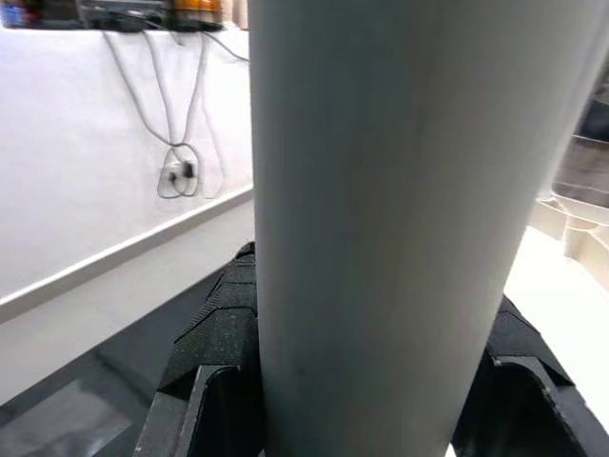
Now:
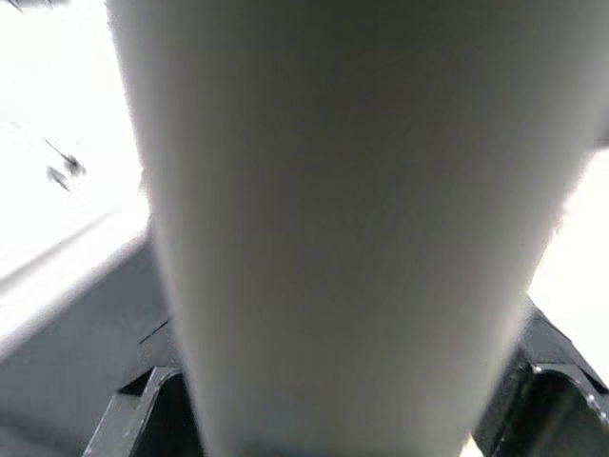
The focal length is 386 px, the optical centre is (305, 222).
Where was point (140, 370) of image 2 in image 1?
on the gripper
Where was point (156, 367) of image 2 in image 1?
on the gripper
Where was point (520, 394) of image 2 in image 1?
on the gripper
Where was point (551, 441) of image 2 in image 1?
on the gripper
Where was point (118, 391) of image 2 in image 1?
on the gripper
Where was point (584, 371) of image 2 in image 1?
on the gripper
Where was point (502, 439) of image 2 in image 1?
on the gripper
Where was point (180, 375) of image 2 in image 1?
on the gripper
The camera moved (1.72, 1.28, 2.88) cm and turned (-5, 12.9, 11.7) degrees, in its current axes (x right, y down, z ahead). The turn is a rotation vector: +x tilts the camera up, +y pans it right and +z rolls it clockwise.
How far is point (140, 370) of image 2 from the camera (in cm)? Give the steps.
Same point in image 1: it moves with the camera, so can't triangulate
Depth ≈ 6.3 cm
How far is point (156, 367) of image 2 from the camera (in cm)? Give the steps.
Same point in image 1: it moves with the camera, so can't triangulate
Depth ≈ 6.3 cm
